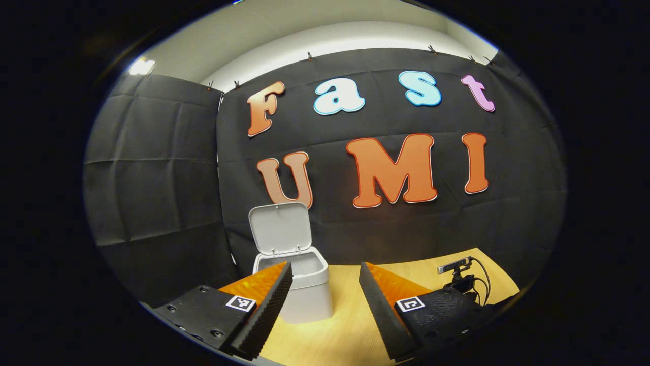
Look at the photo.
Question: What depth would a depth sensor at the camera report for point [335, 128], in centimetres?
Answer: 74.0 cm

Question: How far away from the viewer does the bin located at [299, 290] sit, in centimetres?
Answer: 38.5 cm

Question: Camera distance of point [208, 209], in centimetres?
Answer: 83.8 cm

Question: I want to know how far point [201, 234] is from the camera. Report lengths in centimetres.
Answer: 73.1 cm

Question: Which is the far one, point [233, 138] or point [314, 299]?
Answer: point [233, 138]

